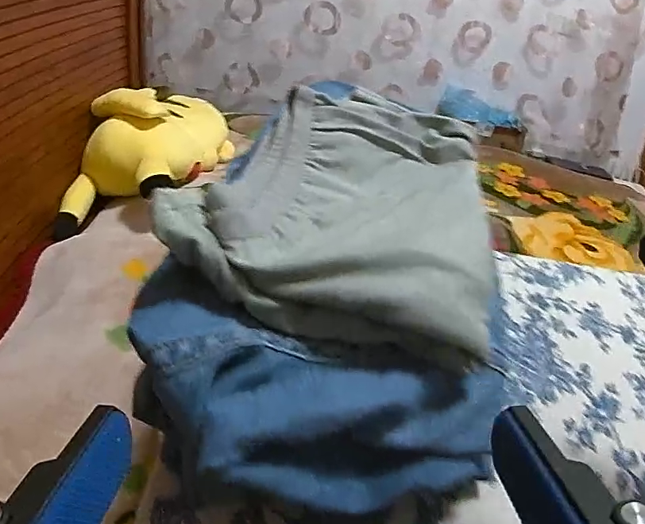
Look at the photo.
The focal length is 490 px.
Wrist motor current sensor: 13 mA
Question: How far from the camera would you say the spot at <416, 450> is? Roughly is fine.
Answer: 0.2 m.

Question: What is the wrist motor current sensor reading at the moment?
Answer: The wrist motor current sensor reads 13 mA.

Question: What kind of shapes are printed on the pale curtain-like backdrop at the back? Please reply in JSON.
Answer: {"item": "pale backdrop", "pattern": "rings and dots"}

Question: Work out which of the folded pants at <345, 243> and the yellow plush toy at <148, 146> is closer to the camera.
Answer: The folded pants.

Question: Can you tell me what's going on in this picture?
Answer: A gripper with two blue-and-black jaws is in front of a stack of folded grey-green and blue clothes on a bed, with a yellow plush toy lying behind it.

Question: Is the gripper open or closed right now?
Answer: Open, jaws wide apart

